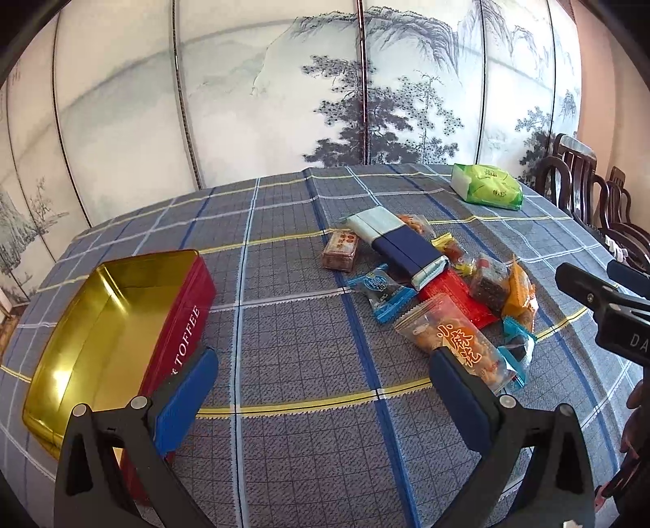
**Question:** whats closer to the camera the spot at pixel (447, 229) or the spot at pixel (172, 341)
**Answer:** the spot at pixel (172, 341)

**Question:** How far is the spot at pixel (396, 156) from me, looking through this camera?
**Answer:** about 695 mm

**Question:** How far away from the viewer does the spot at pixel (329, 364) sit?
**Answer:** about 188 mm

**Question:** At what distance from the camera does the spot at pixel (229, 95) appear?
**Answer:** about 498 mm

